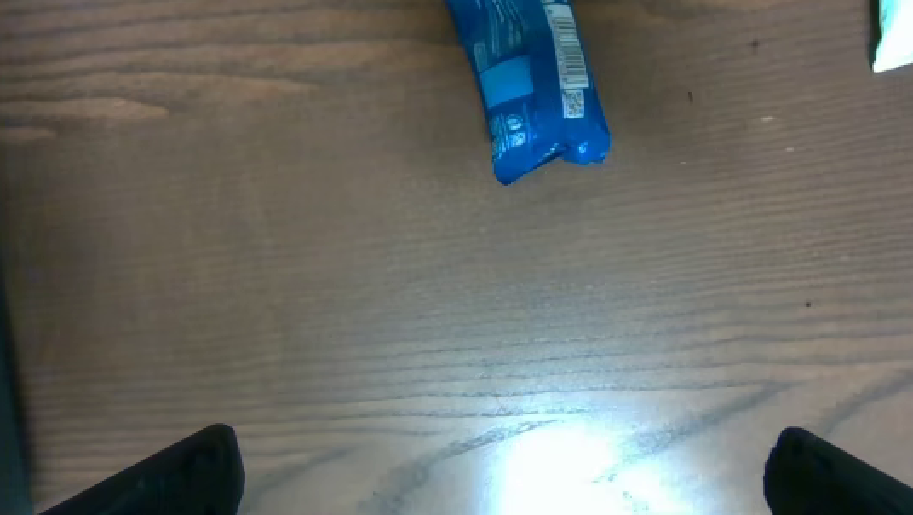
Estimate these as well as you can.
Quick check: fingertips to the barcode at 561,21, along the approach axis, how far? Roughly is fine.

Roughly 18 centimetres.

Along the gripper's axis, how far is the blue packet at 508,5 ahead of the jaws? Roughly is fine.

Approx. 19 centimetres.

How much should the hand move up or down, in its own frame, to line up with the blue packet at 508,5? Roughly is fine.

The gripper should go 7 centimetres up.

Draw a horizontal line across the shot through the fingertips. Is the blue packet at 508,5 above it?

Yes.

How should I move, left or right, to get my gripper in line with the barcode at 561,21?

The answer is right.

